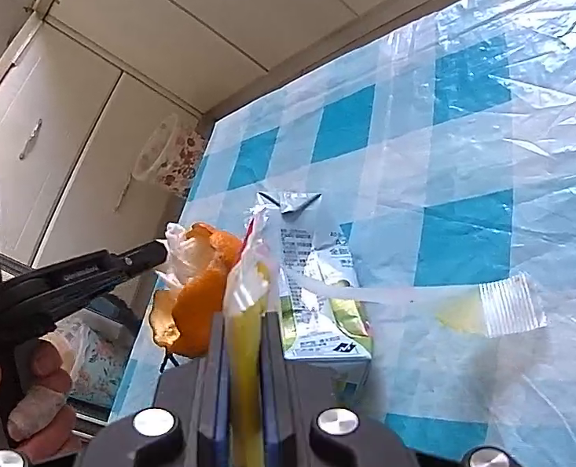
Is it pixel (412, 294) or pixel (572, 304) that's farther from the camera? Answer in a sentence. Pixel (412, 294) is further.
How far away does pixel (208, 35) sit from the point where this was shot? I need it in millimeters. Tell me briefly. Looks like 1298 mm.
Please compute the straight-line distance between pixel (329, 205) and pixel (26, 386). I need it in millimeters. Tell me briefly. Looks like 224 mm.
